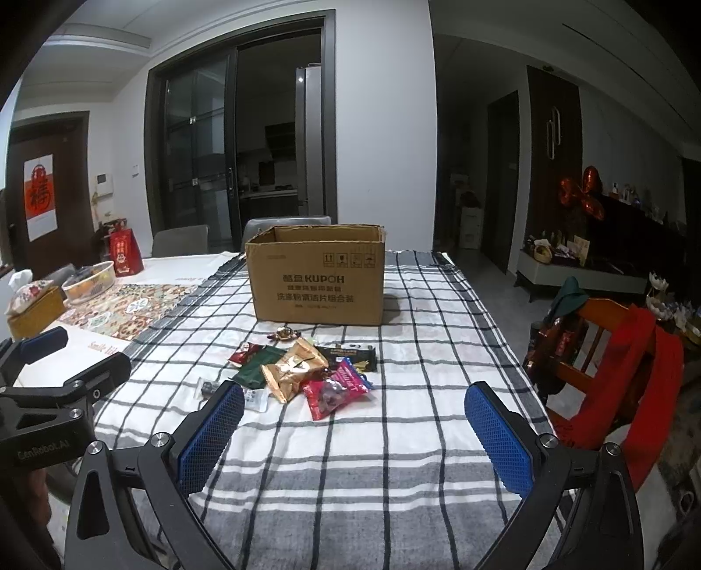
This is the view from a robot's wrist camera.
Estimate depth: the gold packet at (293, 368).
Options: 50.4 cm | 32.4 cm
32.4 cm
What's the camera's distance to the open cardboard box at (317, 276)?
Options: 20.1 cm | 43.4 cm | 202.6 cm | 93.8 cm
43.4 cm
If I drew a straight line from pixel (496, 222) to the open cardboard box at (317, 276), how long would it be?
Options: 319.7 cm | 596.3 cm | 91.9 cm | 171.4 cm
319.7 cm
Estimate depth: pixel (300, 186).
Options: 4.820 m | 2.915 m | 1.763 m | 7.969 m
1.763 m
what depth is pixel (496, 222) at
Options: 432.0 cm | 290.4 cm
290.4 cm
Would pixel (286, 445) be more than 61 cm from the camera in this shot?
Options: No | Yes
No
